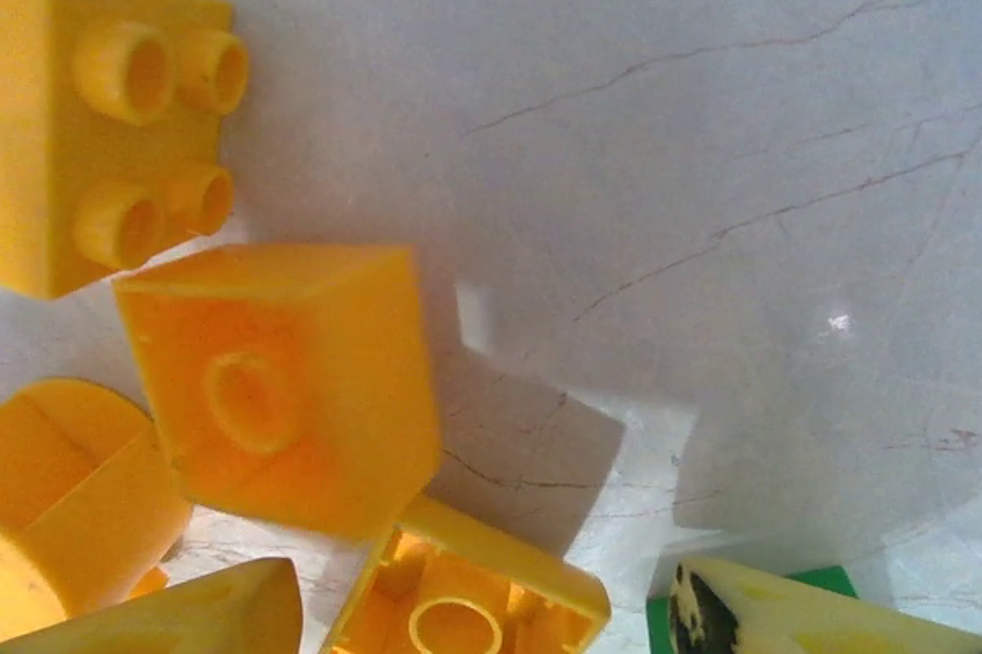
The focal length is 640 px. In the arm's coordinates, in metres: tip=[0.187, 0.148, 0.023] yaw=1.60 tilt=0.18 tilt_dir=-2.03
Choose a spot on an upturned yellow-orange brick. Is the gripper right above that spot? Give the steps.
Upturned yellow-orange brick: pixel (451, 641)
Going straight down, the gripper lands at: (485, 591)
Gap right in the image ~ -0.004 m
Gap up in the image ~ -0.007 m
Image right, in the arm's axes = (cos(yaw), sin(yaw)) = (cos(1.60), sin(1.60)) = (-0.029, 1.000)
Image up, in the arm's axes = (-sin(yaw), cos(yaw)) = (-1.000, -0.029)
Move = gap right * image right + gap up * image up = -0.004 * (-0.029, 1.000) + (-0.007) * (-1.000, -0.029) = (0.007, -0.004) m
New position = tip + move = (0.187, 0.148) + (0.007, -0.004) = (0.194, 0.144) m
Distance to move = sqrt(0.007**2 + (-0.004)**2) = 0.008 m
Lined up (within 0.02 m)? 0.008 < 0.02, so yes
